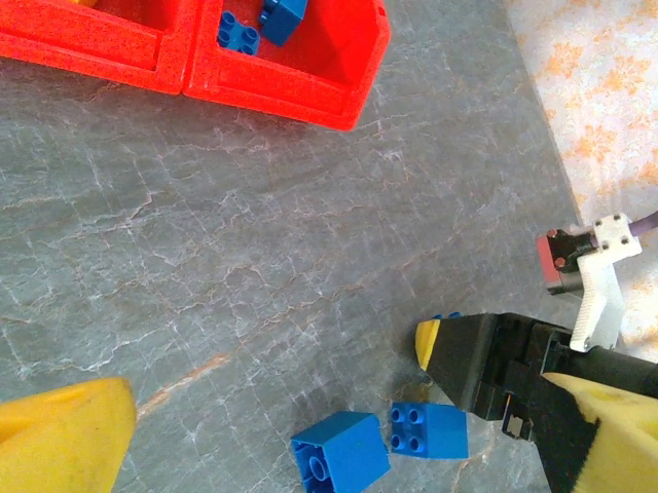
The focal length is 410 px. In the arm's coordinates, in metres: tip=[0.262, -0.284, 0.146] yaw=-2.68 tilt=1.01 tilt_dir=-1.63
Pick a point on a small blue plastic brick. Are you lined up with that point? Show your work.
Small blue plastic brick: pixel (341, 452)
Going straight down, the gripper lands at: (160, 401)
Gap right in the picture ≈ 0.085 m
Gap up in the picture ≈ -0.024 m
Picture right, in the arm's axes = (cos(yaw), sin(yaw)) = (cos(-2.68), sin(-2.68)) = (-0.895, -0.445)
Picture up, in the arm's axes = (-sin(yaw), cos(yaw)) = (0.445, -0.895)
Move = gap right × picture right + gap up × picture up = 0.085 × (-0.895, -0.445) + (-0.024) × (0.445, -0.895) = (-0.087, -0.016) m
New position = tip + move = (0.262, -0.284) + (-0.087, -0.016) = (0.175, -0.300) m
Length of the move = √((-0.087)² + (-0.016)²) = 0.088 m
Lined up (within 0.02 m)? 0.088 ≥ 0.02, so no
